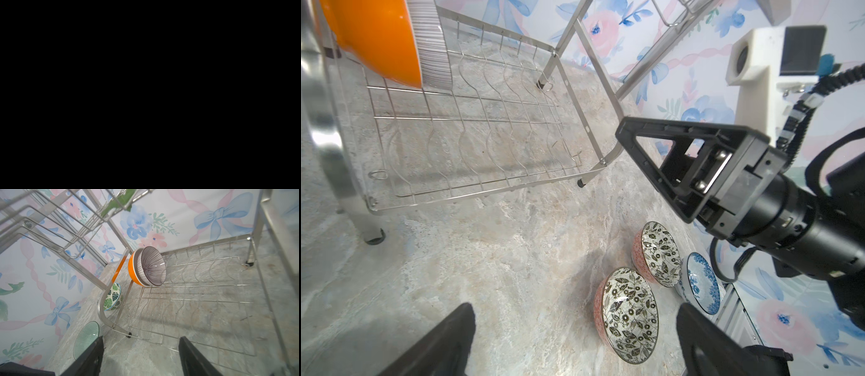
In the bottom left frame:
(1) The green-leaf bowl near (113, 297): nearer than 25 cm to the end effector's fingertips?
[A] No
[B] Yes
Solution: A
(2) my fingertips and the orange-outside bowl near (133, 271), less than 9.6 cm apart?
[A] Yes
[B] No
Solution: B
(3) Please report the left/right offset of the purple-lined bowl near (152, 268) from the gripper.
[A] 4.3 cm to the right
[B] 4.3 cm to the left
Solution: A
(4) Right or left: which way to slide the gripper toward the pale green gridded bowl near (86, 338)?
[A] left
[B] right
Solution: A
